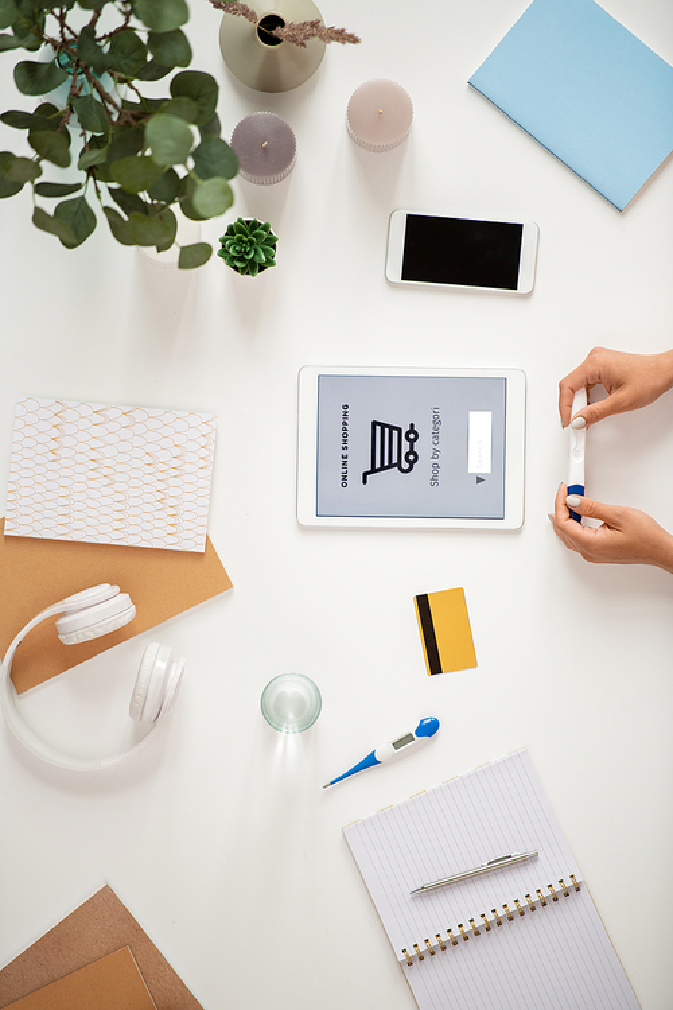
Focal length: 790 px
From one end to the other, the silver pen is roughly 14 cm.
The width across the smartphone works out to 7 cm.
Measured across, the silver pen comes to 1 cm.
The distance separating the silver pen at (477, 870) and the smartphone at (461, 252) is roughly 65 cm.
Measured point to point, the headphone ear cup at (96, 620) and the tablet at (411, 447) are 37 cm apart.
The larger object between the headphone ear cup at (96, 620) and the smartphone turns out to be the smartphone.
